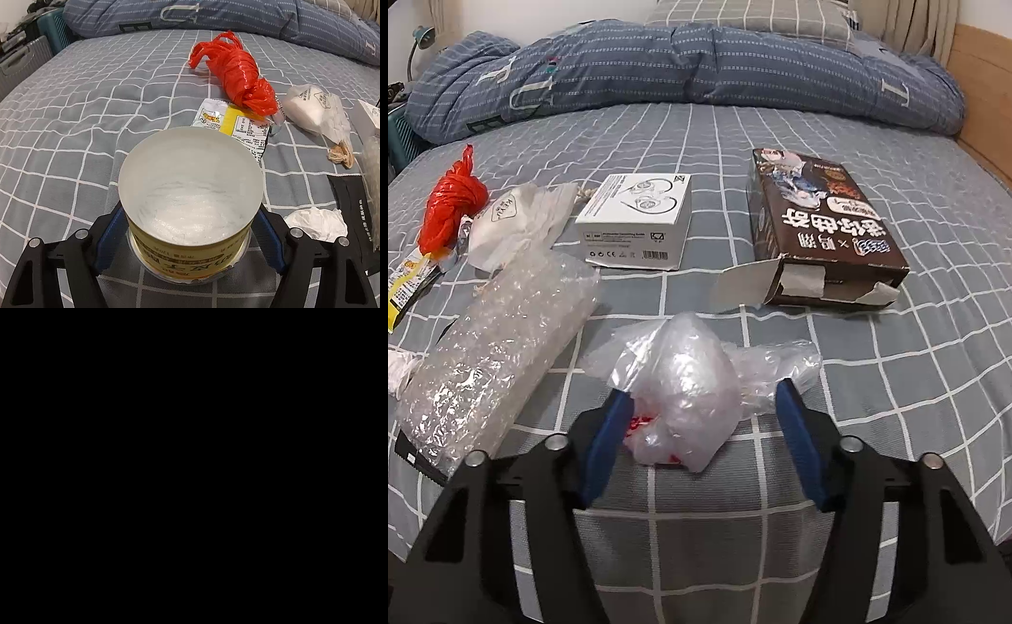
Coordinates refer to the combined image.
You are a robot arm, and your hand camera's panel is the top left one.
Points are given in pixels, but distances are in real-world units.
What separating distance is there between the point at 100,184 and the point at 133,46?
0.50m

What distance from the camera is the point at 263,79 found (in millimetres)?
186

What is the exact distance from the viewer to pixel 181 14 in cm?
54.4

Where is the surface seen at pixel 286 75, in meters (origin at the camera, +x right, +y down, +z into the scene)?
(0.198, -0.161, 0.307)

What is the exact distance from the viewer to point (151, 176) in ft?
0.25

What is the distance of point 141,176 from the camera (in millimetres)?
75

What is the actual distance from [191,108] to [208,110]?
24mm

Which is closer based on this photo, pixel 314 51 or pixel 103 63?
pixel 103 63

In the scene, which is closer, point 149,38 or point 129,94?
point 129,94

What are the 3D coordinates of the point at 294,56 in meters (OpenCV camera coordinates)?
(0.319, -0.296, 0.424)

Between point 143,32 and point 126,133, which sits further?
point 143,32

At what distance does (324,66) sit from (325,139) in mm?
423

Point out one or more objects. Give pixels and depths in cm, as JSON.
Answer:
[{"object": "yellow tub", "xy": [190, 204], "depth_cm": 6.8}, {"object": "bed", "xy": [43, 142], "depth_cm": 18.5}]

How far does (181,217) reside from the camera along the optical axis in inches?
2.55

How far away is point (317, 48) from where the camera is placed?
1.732ft

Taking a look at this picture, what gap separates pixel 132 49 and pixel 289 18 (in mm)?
596

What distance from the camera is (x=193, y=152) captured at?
0.271ft

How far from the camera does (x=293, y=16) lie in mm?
464
